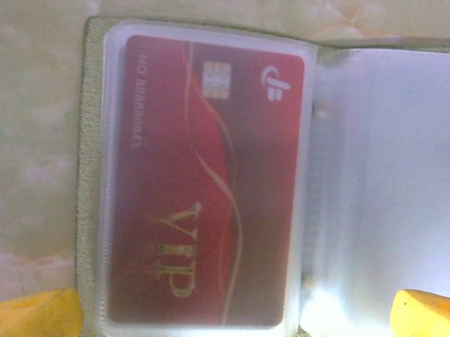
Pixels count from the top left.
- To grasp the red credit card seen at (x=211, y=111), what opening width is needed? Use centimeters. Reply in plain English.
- Side to side, the width of the red credit card seen at (x=211, y=111) is about 5.5 centimeters.
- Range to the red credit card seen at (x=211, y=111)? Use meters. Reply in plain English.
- The z-distance from the camera to the red credit card seen at (x=211, y=111) is 0.095 meters.
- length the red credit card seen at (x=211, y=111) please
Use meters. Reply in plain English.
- Physically, the red credit card seen at (x=211, y=111) is about 0.088 meters in length.
